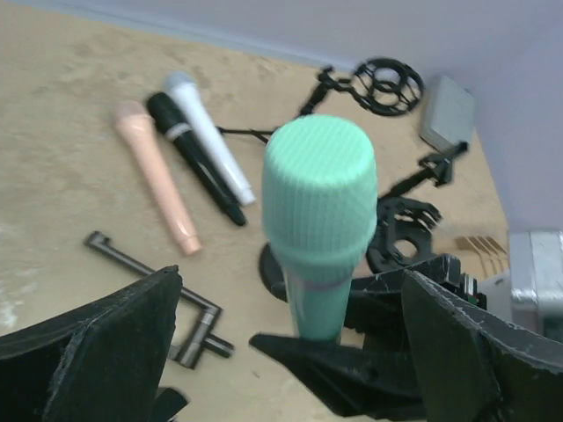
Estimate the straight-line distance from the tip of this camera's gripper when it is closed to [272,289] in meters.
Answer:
0.434

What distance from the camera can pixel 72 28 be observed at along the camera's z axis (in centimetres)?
60.1

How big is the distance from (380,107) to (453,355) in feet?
1.485

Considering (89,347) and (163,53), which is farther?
(163,53)

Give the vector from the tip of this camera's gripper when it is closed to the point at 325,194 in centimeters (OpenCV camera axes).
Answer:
(0.9, -3.1, -3.2)

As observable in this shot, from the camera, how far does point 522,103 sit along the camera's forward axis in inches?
33.70

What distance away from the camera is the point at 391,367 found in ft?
0.647

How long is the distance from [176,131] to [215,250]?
184mm

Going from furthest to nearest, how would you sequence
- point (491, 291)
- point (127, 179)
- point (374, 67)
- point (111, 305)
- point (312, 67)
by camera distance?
point (312, 67) → point (127, 179) → point (374, 67) → point (491, 291) → point (111, 305)

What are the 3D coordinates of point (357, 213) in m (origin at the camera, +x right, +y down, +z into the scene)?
(0.026, 0.001, 0.126)

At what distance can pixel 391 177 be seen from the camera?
0.763 metres

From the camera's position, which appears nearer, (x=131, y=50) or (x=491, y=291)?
(x=491, y=291)

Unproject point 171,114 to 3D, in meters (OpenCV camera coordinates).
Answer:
(-0.161, -0.142, 0.570)

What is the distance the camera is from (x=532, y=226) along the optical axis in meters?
0.829

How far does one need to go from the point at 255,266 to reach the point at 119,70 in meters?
0.371

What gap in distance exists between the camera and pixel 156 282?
12.6cm

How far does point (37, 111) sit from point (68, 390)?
56.5 centimetres

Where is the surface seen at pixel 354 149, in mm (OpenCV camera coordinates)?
(24, -20, 121)

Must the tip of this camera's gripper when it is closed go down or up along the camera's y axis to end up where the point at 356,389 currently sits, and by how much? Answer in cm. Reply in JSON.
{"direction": "down", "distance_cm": 7.5}

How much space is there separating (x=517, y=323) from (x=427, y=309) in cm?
7.3

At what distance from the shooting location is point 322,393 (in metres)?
0.230

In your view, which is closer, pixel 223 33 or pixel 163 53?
pixel 163 53

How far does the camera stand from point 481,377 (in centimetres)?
7.6

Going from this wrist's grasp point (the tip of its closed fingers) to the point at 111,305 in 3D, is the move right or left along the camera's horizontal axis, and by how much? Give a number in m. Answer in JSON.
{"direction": "left", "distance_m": 0.049}

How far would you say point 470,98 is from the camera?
0.904 m

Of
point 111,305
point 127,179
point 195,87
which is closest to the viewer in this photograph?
point 111,305

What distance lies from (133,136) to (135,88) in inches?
4.39
